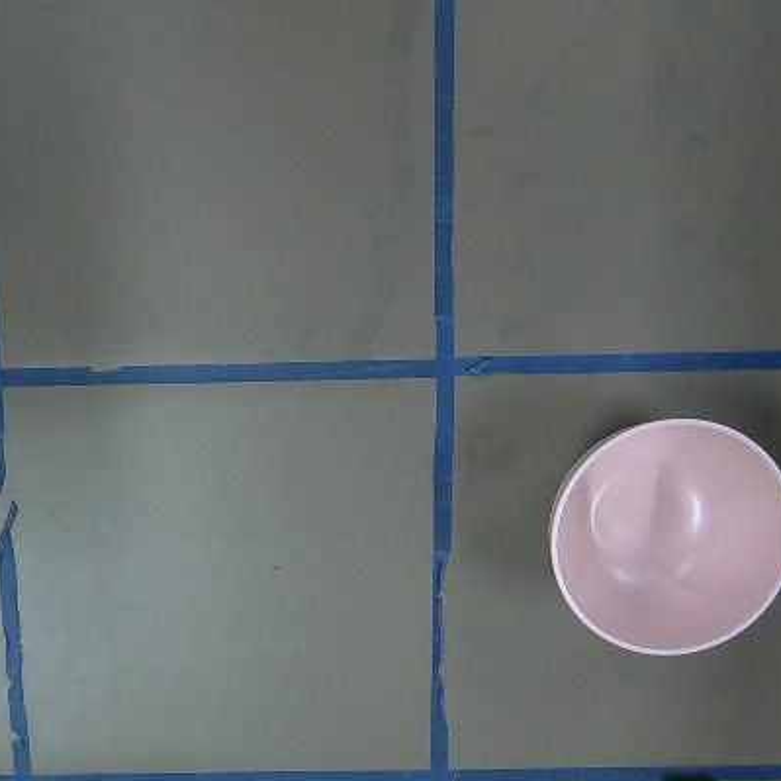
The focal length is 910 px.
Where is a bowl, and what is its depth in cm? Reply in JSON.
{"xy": [672, 529], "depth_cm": 49.8}
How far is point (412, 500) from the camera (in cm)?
50.0
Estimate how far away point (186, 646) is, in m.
0.517
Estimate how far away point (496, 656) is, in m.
0.516
